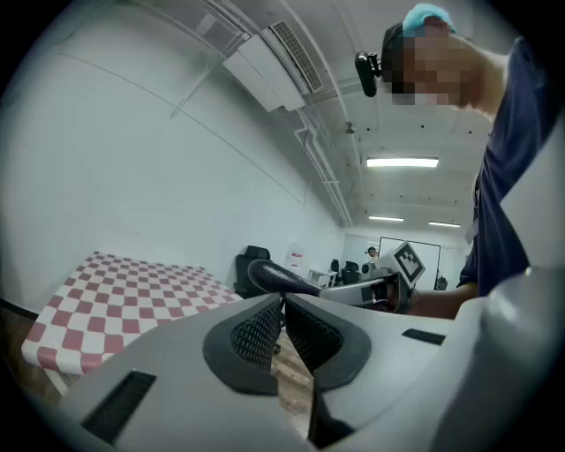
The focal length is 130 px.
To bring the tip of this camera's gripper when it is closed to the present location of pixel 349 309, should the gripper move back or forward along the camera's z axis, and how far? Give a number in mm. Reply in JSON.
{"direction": "back", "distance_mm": 41}

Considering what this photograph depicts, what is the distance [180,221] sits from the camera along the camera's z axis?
103.9cm

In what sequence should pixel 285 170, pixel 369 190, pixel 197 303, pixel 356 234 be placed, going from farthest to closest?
pixel 356 234, pixel 369 190, pixel 285 170, pixel 197 303

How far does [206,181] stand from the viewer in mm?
1193

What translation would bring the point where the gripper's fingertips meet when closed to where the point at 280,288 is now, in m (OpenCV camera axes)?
(-0.011, 0.036, 0.070)

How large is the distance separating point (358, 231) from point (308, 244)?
10.566 ft

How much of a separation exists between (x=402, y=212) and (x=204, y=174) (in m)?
6.397

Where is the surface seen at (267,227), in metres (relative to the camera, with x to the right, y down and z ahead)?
(-0.213, 0.018, 1.978)

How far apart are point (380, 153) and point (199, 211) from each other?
3.504 m

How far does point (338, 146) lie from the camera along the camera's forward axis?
2.684 m

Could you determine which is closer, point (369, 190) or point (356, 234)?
point (369, 190)

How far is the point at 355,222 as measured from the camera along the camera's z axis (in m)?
5.245

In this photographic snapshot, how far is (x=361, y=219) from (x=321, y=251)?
266.2 cm

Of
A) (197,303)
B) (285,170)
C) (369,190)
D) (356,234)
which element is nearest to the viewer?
(197,303)

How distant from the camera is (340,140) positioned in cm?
248.2

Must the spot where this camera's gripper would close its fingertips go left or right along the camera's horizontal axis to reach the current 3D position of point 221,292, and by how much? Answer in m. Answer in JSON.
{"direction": "left", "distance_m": 0.432}

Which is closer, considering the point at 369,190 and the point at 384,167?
the point at 384,167

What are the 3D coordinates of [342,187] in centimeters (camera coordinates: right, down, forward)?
(169.9, -108.1, 345.9)

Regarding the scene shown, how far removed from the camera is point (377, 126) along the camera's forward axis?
5.783 feet

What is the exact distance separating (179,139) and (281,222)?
5.785 feet

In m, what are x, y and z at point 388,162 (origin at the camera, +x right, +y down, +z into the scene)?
(1.711, -1.018, 1.681)

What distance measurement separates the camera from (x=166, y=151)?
841 millimetres

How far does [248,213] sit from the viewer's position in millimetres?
1668

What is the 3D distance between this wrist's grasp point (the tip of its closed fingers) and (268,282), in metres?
0.082

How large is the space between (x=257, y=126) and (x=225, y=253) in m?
1.740

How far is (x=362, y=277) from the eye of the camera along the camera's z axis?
221 mm

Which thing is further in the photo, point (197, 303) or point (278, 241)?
point (278, 241)
